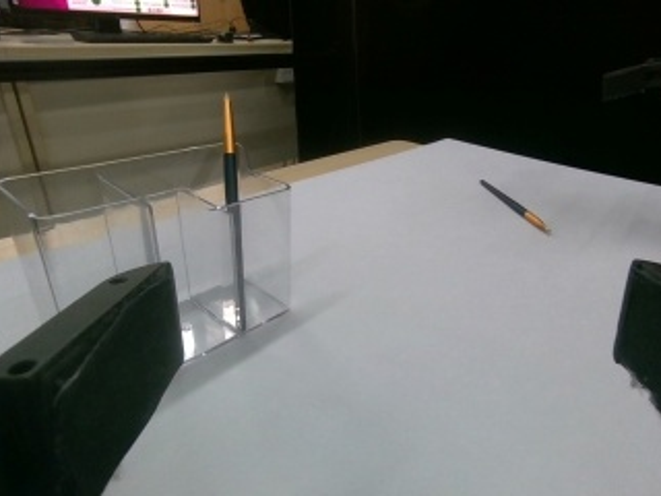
I'm wondering how far the spot at (213, 325) is from the spot at (449, 273). Use m.
0.187
The spot at (449, 273) — depth in m?
0.350
Which of the spot at (562, 443) or the spot at (93, 112) is the shorter distance from the camera?
spot at (562, 443)
